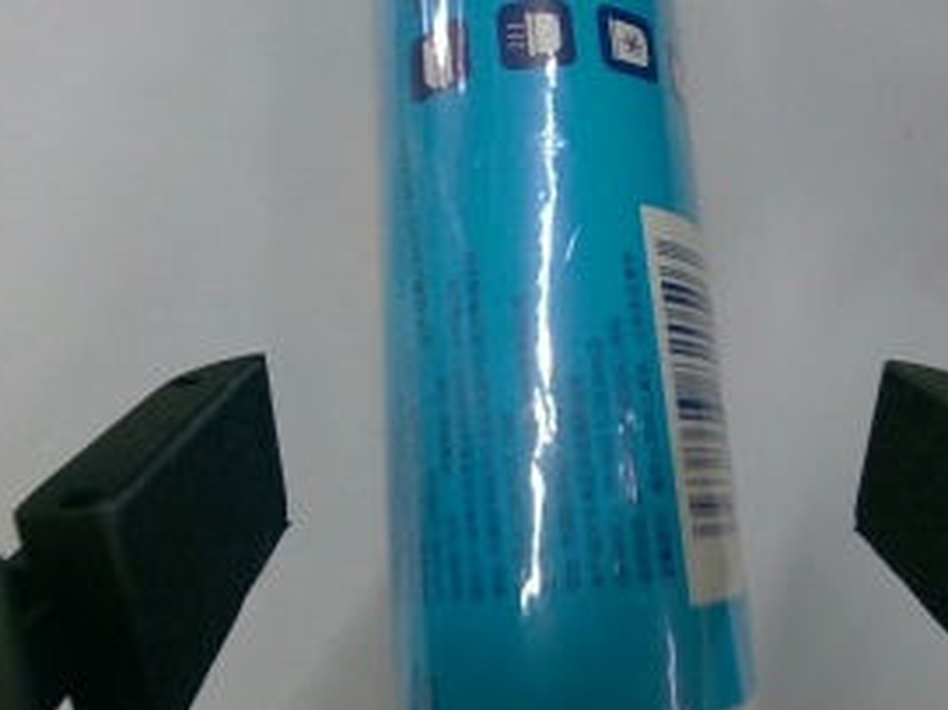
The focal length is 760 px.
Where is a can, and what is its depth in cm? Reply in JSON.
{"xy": [550, 435], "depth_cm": 10.8}
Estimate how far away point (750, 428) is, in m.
0.17
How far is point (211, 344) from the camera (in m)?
0.17
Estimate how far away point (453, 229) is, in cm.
11.7
